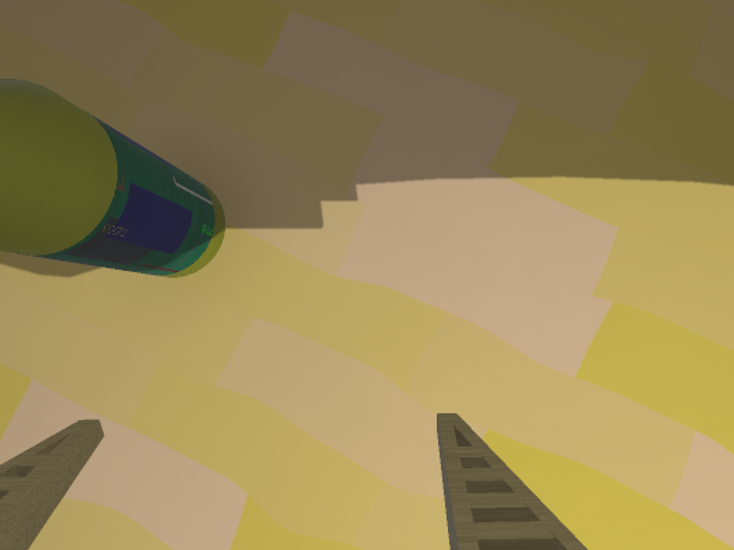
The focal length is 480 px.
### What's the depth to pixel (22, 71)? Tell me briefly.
From the lens, pixel (22, 71) is about 31.5 cm away.

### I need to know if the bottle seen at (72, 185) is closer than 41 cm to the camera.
Yes.

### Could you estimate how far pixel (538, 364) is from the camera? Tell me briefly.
Seen from the camera, pixel (538, 364) lies at a depth of 26.6 cm.

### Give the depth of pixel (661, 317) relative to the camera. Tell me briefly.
Relative to the camera, pixel (661, 317) sits at a depth of 26.0 cm.

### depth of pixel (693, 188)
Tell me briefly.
Pixel (693, 188) is at a depth of 26.4 cm.

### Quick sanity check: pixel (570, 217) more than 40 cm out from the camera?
No.

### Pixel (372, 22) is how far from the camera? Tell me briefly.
Pixel (372, 22) lies at roughly 29.3 cm from the camera.

